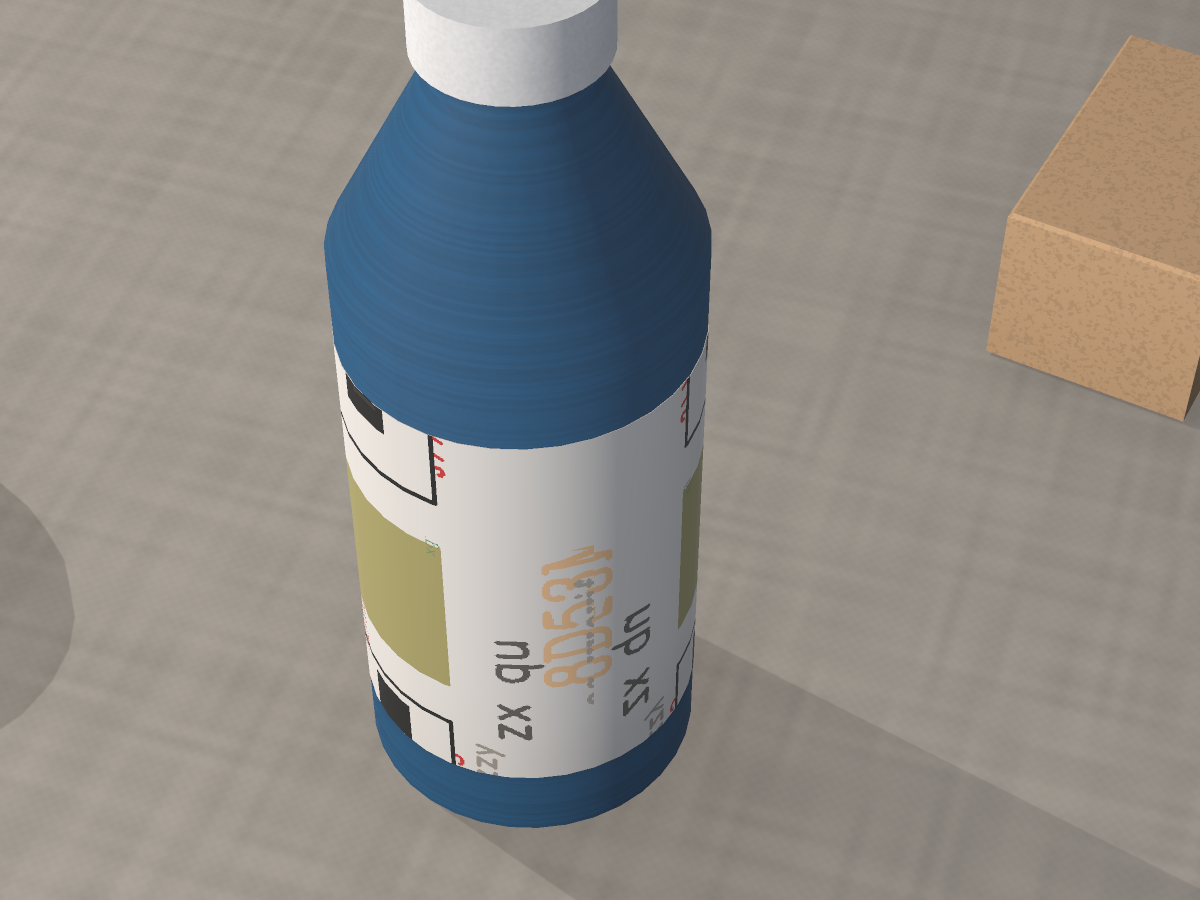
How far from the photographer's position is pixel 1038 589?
0.461 m

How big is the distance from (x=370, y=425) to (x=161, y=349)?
0.157 meters

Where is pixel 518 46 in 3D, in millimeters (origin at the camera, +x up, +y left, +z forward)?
(54, 11, 318)

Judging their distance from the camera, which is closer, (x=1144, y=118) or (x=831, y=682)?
(x=831, y=682)

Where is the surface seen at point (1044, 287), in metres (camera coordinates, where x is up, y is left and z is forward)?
(0.034, -0.092, 0.488)

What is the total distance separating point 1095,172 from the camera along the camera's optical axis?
0.490 metres

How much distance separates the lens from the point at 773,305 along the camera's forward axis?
519mm

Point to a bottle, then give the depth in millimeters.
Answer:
(523, 415), 348 millimeters

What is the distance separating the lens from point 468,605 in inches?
14.97

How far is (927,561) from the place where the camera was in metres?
0.467

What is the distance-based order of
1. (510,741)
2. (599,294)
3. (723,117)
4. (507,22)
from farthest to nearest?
(723,117) > (510,741) > (599,294) > (507,22)

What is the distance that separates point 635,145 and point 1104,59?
0.272 metres

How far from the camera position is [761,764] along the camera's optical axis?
1.417 feet

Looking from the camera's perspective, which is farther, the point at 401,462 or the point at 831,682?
the point at 831,682

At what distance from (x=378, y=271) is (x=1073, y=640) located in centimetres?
17.5

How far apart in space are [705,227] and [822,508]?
128 mm

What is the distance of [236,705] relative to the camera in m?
0.441

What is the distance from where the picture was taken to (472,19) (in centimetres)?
31.8
